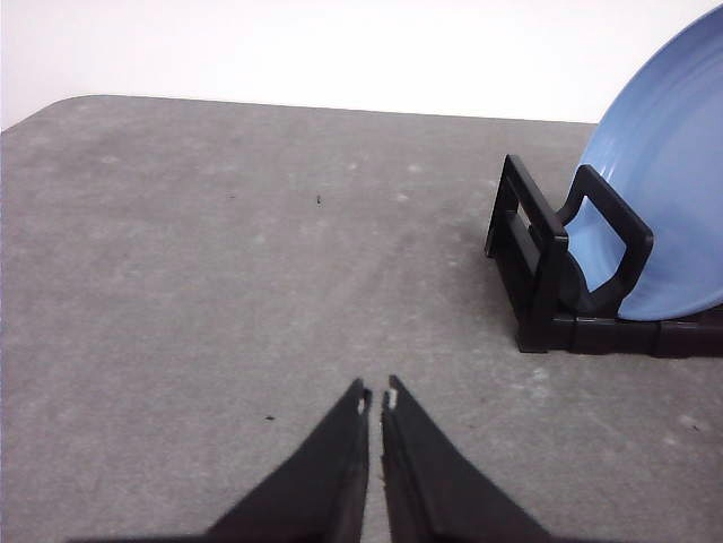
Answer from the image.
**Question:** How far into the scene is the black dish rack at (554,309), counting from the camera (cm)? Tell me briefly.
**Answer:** 29.9 cm, roughly.

